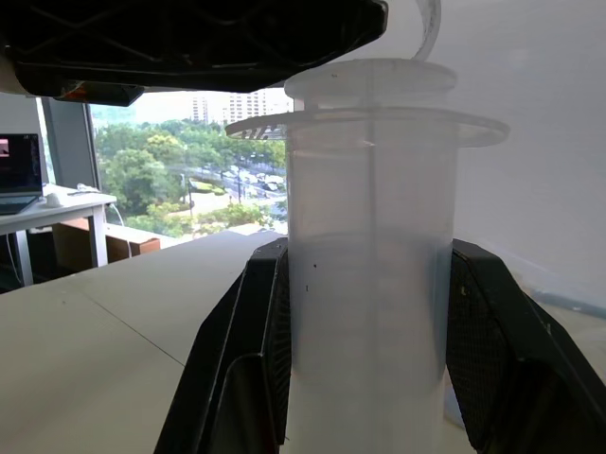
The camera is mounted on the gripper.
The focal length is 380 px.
How far away from the viewer does the spot at pixel x=414, y=209 sit? No need to be exact. Don't use digits.
seven centimetres
Please determine whether the spot at pixel x=138, y=314 is closer to the camera than the syringe at x=369, y=284. True or false?
false
Where along the depth axis is the spot at pixel x=203, y=330, counting from the camera? No need to be exact. Don't use digits.
seven centimetres
Camera-to-spot at pixel x=543, y=321 range? No need to be exact. Don't use digits.
six centimetres
Depth to the spot at pixel x=416, y=258, please. No need to be exact. Don't use digits.
eight centimetres
The syringe at x=369, y=284 and the spot at pixel x=543, y=321: distance? No need to be exact. Don't use digits.
three centimetres
depth from camera for the spot at pixel x=357, y=199
No need to be exact. Don't use digits.
seven centimetres
What depth would a depth sensor at the camera report for the spot at pixel x=466, y=340? No need to be exact. Don't use digits.
seven centimetres
